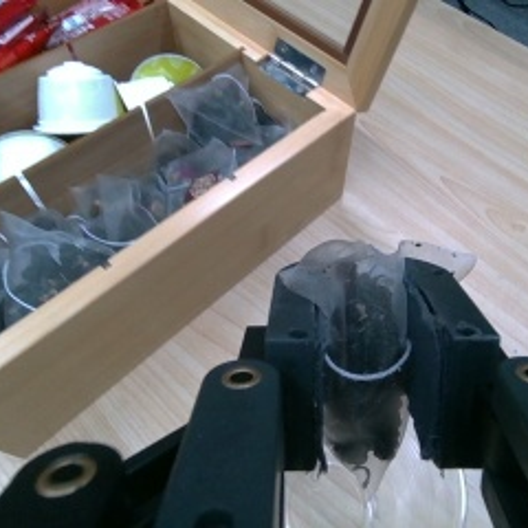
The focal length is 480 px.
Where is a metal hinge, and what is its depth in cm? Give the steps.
Pixel: (291, 69)
Endpoints: (282, 84), (302, 55)
Span in pixels = √((302 − 282)² + (84 − 55)²) = 35 px
Actual span ≈ 2.0 cm
Depth = focal length × actual span / span in pixels = 480 × 2.0 / 35 = 27.4 cm
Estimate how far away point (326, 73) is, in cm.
26.2
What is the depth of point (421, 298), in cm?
9.0
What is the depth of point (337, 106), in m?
0.256
